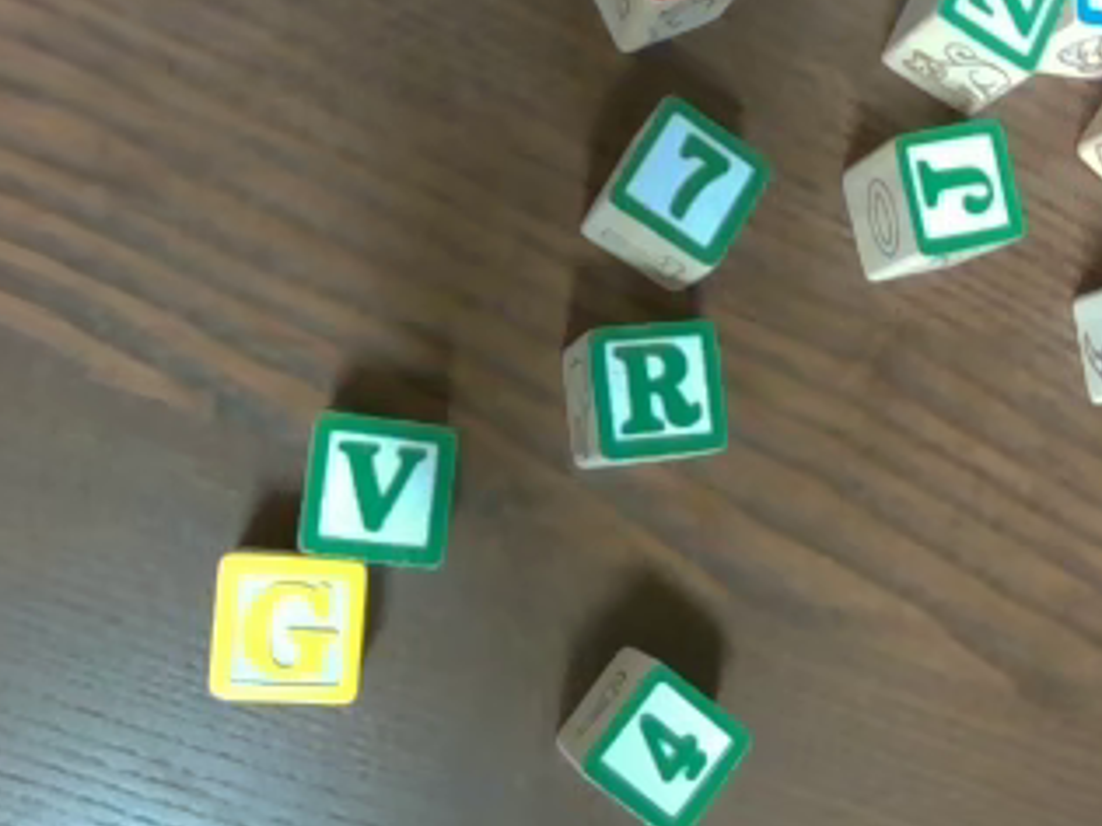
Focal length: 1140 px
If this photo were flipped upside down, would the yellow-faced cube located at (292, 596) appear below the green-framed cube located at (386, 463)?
no

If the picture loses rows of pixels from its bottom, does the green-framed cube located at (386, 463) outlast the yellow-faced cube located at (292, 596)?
yes

